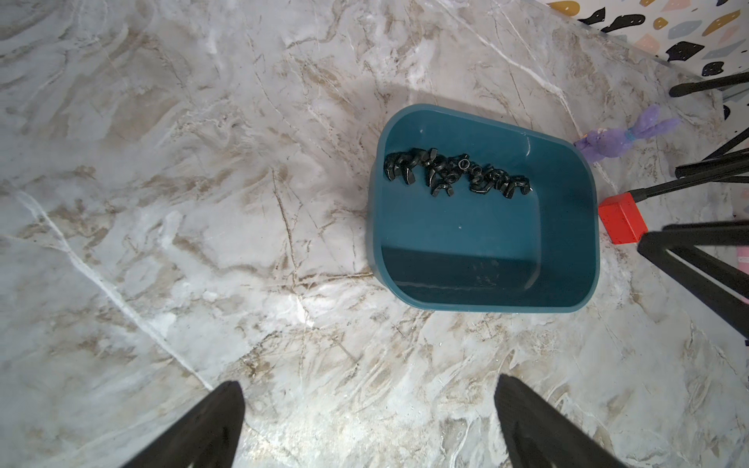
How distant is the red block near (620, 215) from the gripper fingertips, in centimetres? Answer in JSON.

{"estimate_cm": 41.8}

